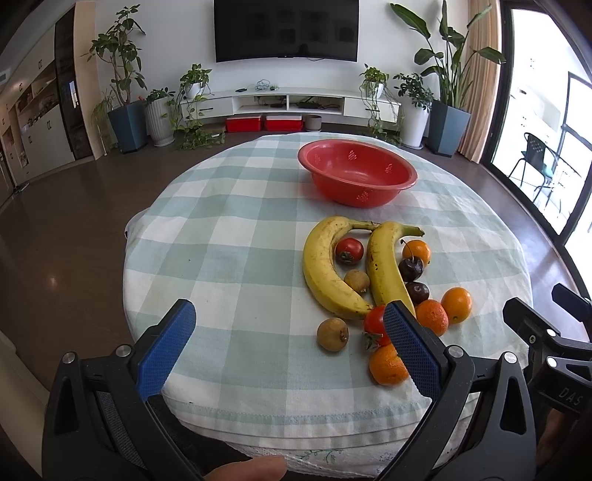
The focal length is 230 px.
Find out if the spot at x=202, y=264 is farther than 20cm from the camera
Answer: Yes.
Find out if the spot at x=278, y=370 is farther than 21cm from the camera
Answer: No.
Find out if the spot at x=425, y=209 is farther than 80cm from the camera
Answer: No.
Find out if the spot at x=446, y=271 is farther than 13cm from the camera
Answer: Yes.
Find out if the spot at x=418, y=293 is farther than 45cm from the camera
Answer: No.
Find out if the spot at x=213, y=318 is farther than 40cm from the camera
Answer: No.
